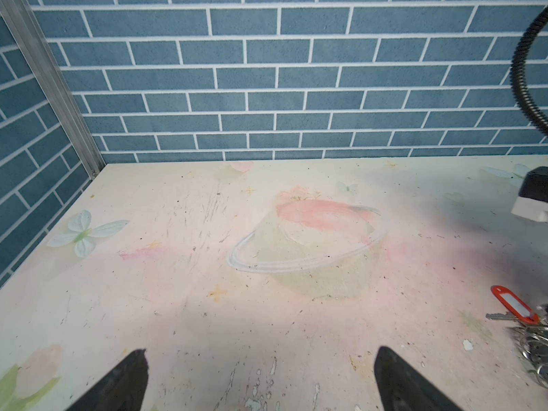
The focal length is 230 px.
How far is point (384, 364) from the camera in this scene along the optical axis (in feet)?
0.27

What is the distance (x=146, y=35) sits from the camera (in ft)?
1.35

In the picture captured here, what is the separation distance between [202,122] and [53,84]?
268 millimetres

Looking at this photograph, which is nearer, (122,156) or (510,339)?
(510,339)

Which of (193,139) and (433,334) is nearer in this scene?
(433,334)

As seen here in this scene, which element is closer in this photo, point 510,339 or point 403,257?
point 510,339

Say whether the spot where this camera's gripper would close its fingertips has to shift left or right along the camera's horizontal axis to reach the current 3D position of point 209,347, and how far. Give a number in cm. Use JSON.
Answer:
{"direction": "left", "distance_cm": 6.3}

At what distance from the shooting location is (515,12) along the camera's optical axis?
44.8cm

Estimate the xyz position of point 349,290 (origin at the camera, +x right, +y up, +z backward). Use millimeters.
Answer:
(94, -102, -291)

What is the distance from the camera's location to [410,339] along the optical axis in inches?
9.91

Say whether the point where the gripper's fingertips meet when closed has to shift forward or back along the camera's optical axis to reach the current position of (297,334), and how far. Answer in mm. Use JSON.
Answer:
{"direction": "forward", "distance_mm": 156}

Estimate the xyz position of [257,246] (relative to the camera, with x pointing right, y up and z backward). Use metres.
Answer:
(-0.026, -0.059, -0.337)

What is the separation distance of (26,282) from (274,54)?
0.51 metres

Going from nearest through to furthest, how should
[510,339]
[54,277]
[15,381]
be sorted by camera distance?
[15,381] < [510,339] < [54,277]

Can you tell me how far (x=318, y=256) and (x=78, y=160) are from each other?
1.779ft

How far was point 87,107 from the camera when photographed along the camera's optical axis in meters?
0.47

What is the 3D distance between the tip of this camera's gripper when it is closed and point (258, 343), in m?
0.17

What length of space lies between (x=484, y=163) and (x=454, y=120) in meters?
0.11

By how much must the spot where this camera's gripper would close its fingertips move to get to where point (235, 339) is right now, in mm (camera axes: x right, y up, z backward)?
(-37, -80, -148)

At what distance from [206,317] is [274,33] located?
17.67 inches

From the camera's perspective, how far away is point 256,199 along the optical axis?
41.8cm

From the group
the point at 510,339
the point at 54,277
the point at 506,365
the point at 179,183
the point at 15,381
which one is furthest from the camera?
the point at 179,183

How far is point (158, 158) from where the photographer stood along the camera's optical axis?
1.769 ft

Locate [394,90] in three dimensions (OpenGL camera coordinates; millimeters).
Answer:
(243, 218, -503)

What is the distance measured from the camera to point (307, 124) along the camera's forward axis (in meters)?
0.53

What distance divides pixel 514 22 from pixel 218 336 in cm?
68.5

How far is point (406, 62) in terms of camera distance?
47.7 centimetres
